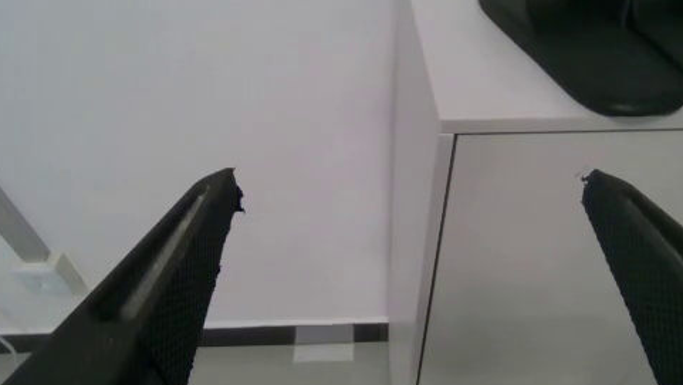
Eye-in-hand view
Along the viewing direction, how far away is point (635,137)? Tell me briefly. Somewhere near 21.6cm.
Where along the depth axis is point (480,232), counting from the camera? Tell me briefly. Somewhere near 26.1cm.
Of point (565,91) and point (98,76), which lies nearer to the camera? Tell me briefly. That would be point (565,91).
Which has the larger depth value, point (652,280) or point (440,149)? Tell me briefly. Point (440,149) is the more distant one.
